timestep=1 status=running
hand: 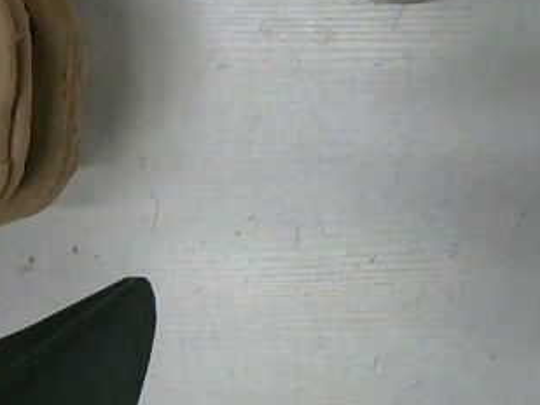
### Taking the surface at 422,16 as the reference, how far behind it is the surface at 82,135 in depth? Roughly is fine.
About 48 mm

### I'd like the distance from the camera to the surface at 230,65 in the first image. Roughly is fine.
About 310 mm

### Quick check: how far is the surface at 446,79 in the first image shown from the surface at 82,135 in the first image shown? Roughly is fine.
About 169 mm

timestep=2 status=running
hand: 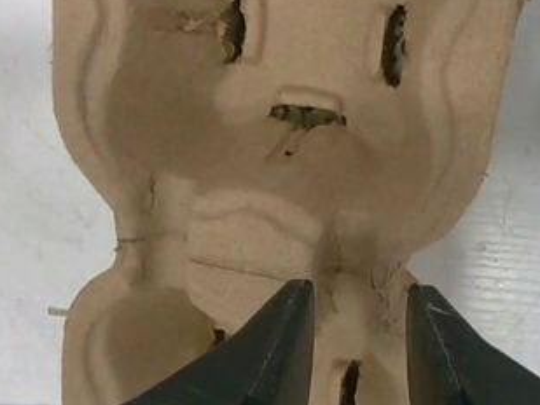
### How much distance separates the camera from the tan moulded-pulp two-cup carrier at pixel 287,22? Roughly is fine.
About 193 mm

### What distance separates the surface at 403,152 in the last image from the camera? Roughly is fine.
About 173 mm

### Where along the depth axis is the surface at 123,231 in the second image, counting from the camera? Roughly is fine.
About 180 mm

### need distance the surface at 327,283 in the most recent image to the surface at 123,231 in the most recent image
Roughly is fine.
About 53 mm

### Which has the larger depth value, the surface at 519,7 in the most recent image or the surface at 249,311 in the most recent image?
The surface at 249,311 in the most recent image

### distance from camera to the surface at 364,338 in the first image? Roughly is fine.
About 322 mm

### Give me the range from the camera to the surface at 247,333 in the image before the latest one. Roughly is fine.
About 335 mm

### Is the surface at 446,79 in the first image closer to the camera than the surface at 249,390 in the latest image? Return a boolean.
False

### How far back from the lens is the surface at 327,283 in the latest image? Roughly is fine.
About 169 mm

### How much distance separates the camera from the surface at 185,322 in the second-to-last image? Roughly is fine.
About 342 mm

